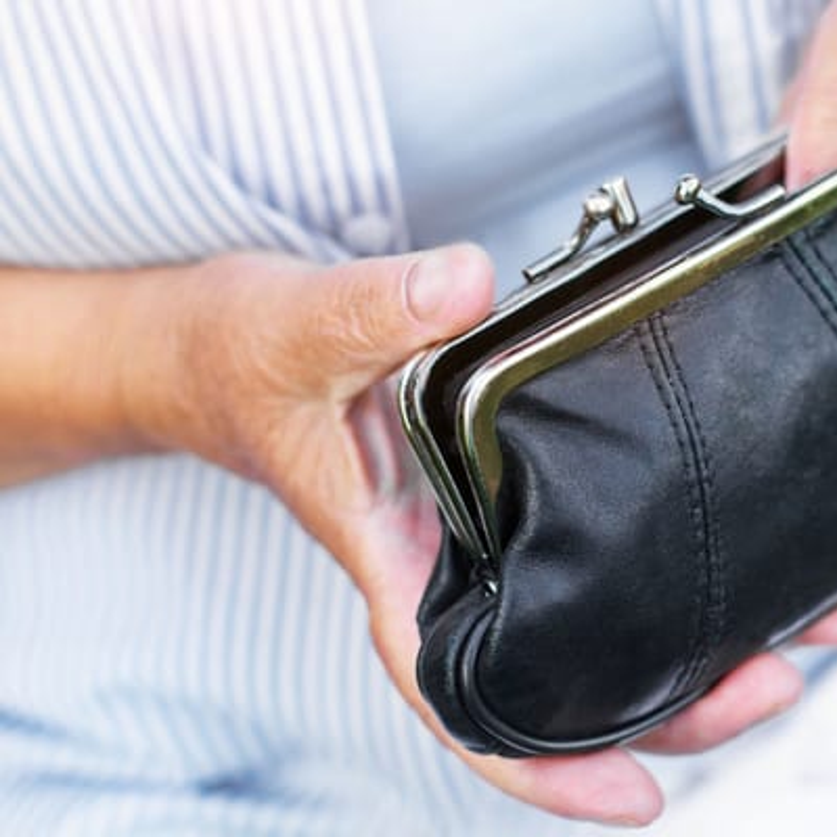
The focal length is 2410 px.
(1) Which is closer to where the photo was taken from, the surface at (157,488) or the leather coin purse @ (683,453)?
Solution: The leather coin purse @ (683,453).
(2) Which is closer to where the photo was taken from, the kiss lock clasp @ (628,214) or the surface at (42,312)?
Solution: The kiss lock clasp @ (628,214).
(3) Could you estimate how far the surface at (773,484) is from the camera?
Solution: About 18.1 inches.
(4) Compute the depth of the surface at (181,609) in camera coordinates.
Solution: About 20.6 inches.
